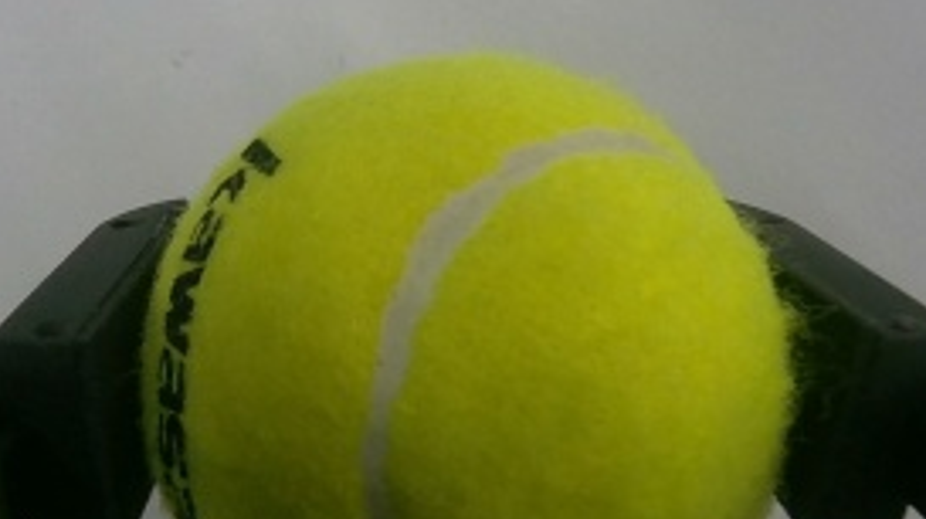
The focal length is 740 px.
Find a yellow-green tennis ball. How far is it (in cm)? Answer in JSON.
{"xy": [469, 378], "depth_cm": 5.7}
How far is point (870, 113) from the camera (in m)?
0.128
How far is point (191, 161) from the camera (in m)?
0.135
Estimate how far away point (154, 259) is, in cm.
8.7
